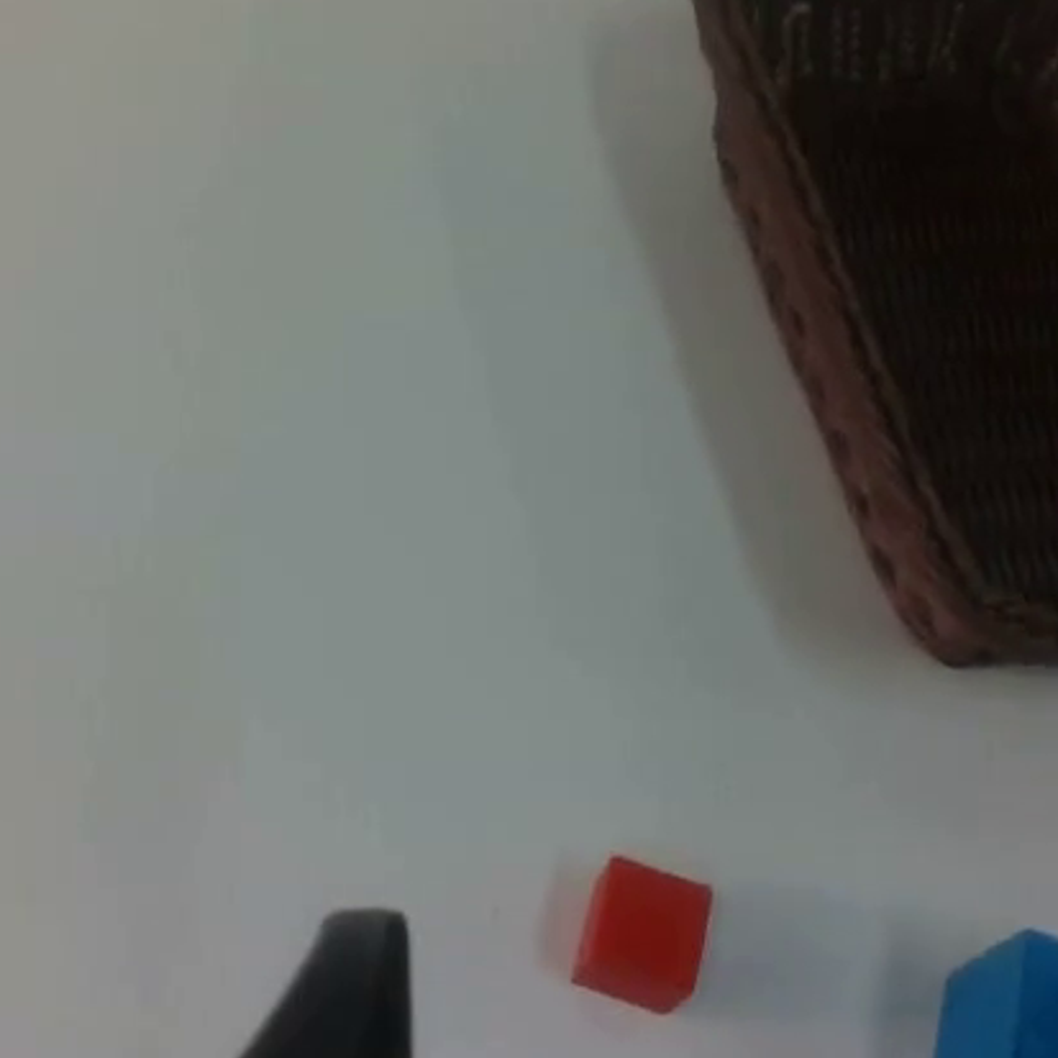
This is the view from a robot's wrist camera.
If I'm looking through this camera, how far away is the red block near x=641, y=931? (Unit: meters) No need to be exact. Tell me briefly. The red block near x=641, y=931 sits 0.41 meters from the camera.
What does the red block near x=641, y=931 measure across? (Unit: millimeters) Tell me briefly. The span of the red block near x=641, y=931 from edge to edge is 32 millimeters.
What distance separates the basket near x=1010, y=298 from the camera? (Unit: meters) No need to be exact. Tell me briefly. From the lens, the basket near x=1010, y=298 is about 0.58 meters away.
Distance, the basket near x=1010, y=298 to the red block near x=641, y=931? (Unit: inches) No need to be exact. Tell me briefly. As the crow flies, the basket near x=1010, y=298 to the red block near x=641, y=931 is 12 inches.
